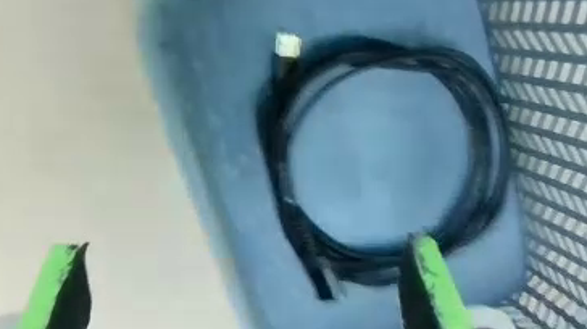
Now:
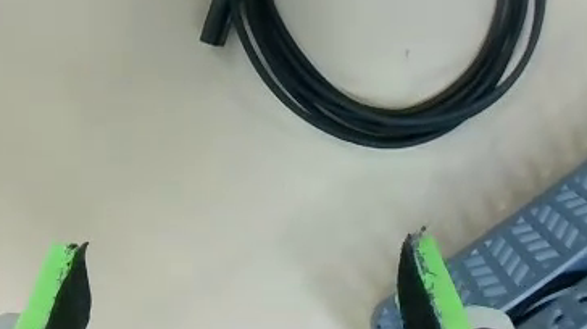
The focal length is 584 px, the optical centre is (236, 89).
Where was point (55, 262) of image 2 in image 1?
on the gripper
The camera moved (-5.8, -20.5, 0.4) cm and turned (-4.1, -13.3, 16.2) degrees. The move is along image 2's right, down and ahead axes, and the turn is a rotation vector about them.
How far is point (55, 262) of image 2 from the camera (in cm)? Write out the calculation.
In image 1: it moves with the camera, so can't triangulate
Depth by eye ≈ 12.5 cm
